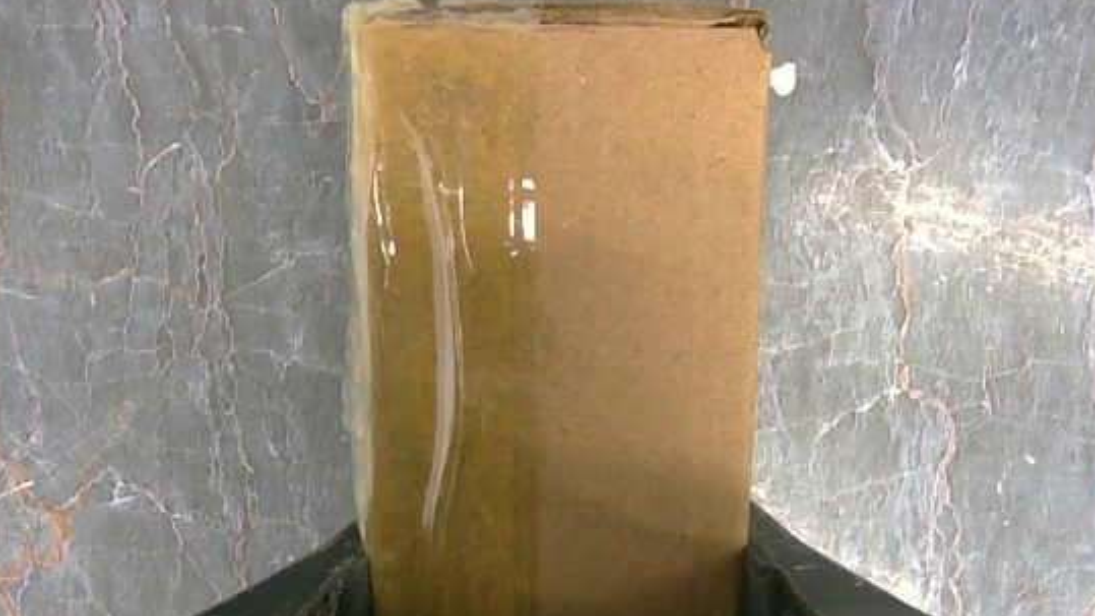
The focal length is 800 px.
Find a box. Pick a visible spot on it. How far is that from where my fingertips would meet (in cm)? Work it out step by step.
Where the fingertips would meet: pixel (562, 504), depth ~ 14.9 cm
Box: pixel (559, 159), depth ~ 9.7 cm
Ahead = object depth - fingertip depth = 9.7 - 14.9 = -5.2 cm
Right of the fingertips ~ 0.0 cm
Down from the fingertips ~ -4.9 cm
Total distance = sqrt(ahead**2 + right**2 + down**2) = sqrt((-5.2)**2 + 0.0**2 + (-4.9)**2) = 7.1 cm
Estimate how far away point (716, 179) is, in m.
0.10
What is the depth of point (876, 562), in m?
0.20
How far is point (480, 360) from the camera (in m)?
0.10
